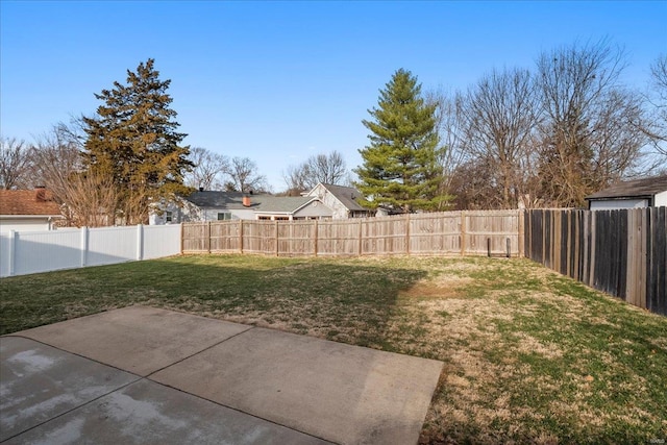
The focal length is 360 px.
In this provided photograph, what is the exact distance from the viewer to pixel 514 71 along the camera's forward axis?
2445 cm

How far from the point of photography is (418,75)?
2436 centimetres

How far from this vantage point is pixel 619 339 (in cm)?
446

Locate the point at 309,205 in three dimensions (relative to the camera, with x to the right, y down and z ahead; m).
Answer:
(-2.13, -1.45, 31.03)

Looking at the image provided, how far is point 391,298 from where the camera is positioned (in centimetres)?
699

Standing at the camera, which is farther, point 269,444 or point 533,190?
point 533,190

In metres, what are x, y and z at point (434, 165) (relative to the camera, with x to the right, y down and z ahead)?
(6.89, -3.93, 24.44)

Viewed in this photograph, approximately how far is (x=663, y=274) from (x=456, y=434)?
500cm

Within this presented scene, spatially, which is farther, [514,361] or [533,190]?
[533,190]

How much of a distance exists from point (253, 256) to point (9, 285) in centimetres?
802

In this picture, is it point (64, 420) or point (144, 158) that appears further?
point (144, 158)

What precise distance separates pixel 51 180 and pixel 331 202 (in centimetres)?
2124

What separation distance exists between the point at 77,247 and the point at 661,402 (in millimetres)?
14688

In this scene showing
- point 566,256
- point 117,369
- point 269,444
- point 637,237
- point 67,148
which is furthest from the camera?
point 67,148

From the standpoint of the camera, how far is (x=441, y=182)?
25703mm

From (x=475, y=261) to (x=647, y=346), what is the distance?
25.0ft

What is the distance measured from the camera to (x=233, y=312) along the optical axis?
602 cm

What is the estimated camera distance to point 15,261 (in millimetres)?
10312

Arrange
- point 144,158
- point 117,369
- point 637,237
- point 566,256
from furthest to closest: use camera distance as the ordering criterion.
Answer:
point 144,158, point 566,256, point 637,237, point 117,369

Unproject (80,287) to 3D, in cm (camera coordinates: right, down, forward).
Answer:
(-597, 153, 842)

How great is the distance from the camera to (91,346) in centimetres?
434

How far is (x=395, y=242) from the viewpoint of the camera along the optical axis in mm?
14352

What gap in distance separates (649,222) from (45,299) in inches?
432
